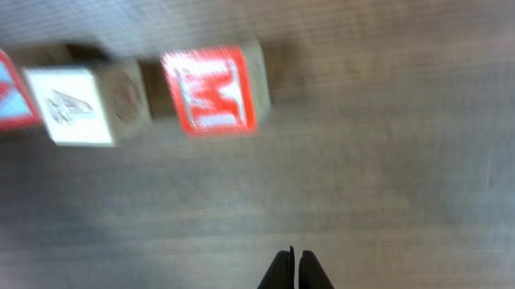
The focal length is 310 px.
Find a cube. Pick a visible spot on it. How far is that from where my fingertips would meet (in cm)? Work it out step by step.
Where the fingertips would meet: pixel (295, 264), depth ~ 9.5 cm
Cube: pixel (92, 100), depth ~ 11.7 cm
Forward = object depth - fingertip depth = 11.7 - 9.5 = 2.2 cm
Right of the fingertips ~ -7.8 cm
Down from the fingertips ~ -5.5 cm
Straight-line distance = sqrt(forward**2 + right**2 + down**2) = sqrt(2.2**2 + (-7.8)**2 + (-5.5)**2) = 9.8 cm
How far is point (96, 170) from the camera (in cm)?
16.9
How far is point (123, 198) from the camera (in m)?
0.17
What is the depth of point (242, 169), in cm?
15.8
